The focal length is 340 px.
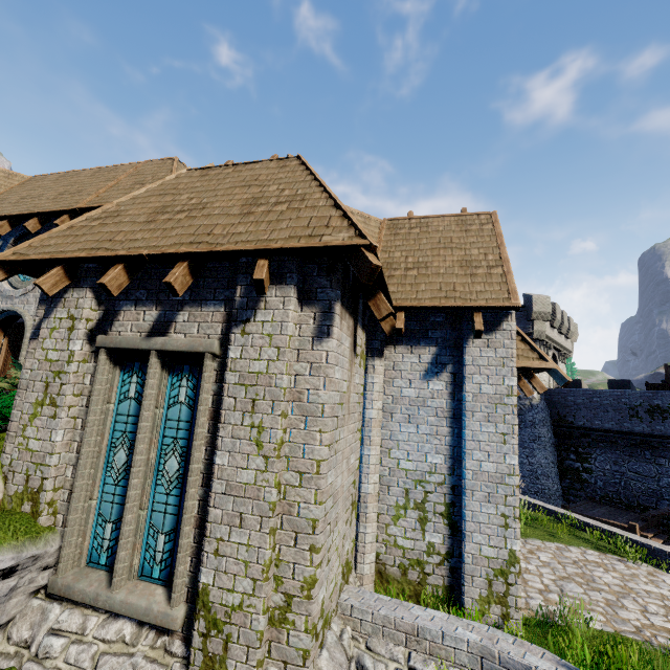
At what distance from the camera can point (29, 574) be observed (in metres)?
4.93

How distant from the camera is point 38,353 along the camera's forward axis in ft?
19.4

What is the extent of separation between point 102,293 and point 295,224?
3847mm

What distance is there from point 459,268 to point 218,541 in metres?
6.94

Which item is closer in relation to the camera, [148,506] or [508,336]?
[148,506]

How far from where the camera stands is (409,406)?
23.8ft

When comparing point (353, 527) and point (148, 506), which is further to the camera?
point (353, 527)

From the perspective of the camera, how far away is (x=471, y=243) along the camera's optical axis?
8.28m

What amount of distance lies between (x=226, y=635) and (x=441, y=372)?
559cm

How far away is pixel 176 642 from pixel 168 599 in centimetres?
52

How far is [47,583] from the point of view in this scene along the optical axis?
17.2ft

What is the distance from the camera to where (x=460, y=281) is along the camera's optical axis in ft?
24.2

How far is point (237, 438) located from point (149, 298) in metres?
2.98

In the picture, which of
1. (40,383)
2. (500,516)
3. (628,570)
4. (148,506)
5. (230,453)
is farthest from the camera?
(628,570)

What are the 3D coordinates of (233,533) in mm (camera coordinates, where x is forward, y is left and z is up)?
(4434, 1337, -2626)

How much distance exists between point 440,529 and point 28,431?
7.65 metres

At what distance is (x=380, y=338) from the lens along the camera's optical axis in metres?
7.46

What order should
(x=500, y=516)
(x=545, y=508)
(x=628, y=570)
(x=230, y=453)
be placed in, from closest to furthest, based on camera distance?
(x=230, y=453), (x=500, y=516), (x=628, y=570), (x=545, y=508)

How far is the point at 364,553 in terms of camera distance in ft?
21.9

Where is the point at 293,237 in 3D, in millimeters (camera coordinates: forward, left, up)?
(4934, 609, 1442)

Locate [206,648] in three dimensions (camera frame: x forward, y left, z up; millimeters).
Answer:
(4246, 1625, -3974)

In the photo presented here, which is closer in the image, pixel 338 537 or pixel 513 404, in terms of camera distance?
pixel 338 537

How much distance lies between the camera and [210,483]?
468 centimetres
